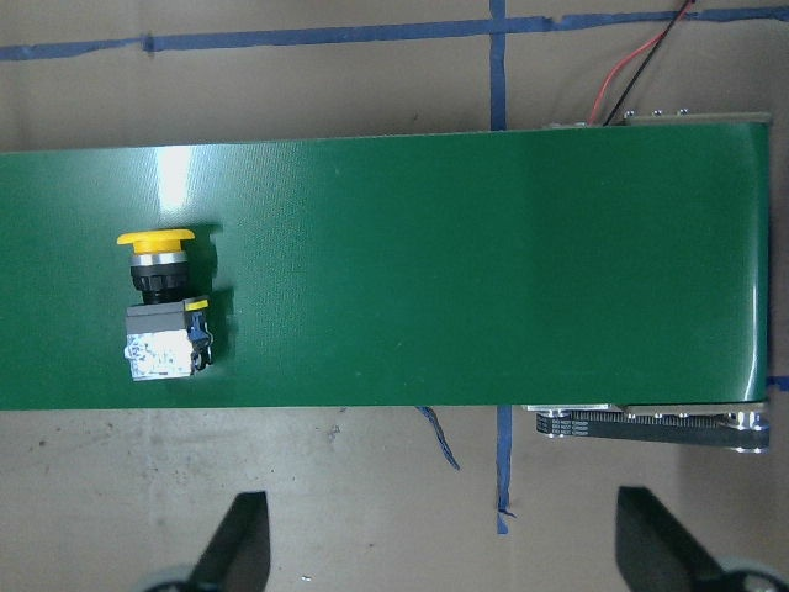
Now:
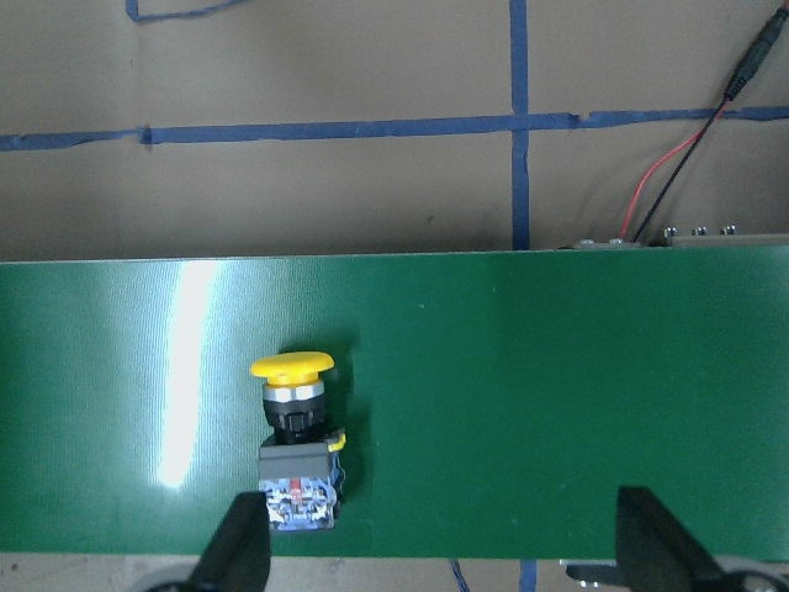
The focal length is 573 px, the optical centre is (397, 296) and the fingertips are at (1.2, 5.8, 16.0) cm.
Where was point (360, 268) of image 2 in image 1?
[333, 150]
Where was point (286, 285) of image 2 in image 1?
[262, 168]
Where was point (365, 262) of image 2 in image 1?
[338, 144]
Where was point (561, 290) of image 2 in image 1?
[527, 166]
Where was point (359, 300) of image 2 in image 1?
[334, 180]
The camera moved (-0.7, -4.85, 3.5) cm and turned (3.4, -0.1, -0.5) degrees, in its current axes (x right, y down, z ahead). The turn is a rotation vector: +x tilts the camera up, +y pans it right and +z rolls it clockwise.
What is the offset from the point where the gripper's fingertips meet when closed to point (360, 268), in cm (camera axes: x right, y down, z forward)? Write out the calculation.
Match in image 1: (333, 150)
Lens distortion: small
Without the rotation = (333, 150) rotated by (-3.4, 0.1, 0.5) degrees = (336, 185)
Shift in y = 185 - 268 = -83 px
Pixels from centre = 185 - 296 = -111 px
Depth = (focal length * move down - pixels from centre * move ahead) / shift = (573 * (-4.85) - (-111) * 3.5) / (-83) = (-2779.05 - (-388.5)) / (-83) = -2390.55 / (-83) = 28.8 cm
Right of the camera = (x - centre x) * depth / focal length = (360 - 397) * 28.8 / 573 = -1.9 cm
Down from the camera = (y - centre y) * depth / focal length = (268 - 296) * 28.8 / 573 = -1.4 cm
From the fingertips = (right, down, depth) - fingertips = (-1.9, -1.4, 28.8) - (1.2, 5.8, 16.0) = (-3.1, -7.2, 12.8) cm
Between the fingers? no
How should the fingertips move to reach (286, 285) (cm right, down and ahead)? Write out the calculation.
Match in image 1: (262, 168)
Lens distortion: small
Without the rotation = (262, 168) rotated by (-3.4, 0.1, 0.5) degrees = (266, 202)
Shift in y = 202 - 285 = -83 px
Pixels from centre = 202 - 296 = -94 px
Depth = (focal length * move down - pixels from centre * move ahead) / shift = (573 * (-4.85) - (-94) * 3.5) / (-83) = (-2779.05 - (-329)) / (-83) = -2450.05 / (-83) = 29.5 cm
Right of the camera = (x - centre x) * depth / focal length = (286 - 397) * 29.5 / 573 = -5.7 cm
Down from the camera = (y - centre y) * depth / focal length = (285 - 296) * 29.5 / 573 = -0.6 cm
From the fingertips = (right, down, depth) - fingertips = (-5.7, -0.6, 29.5) - (1.2, 5.8, 16.0) = (-6.9, -6.4, 13.5) cm
Between the fingers? no
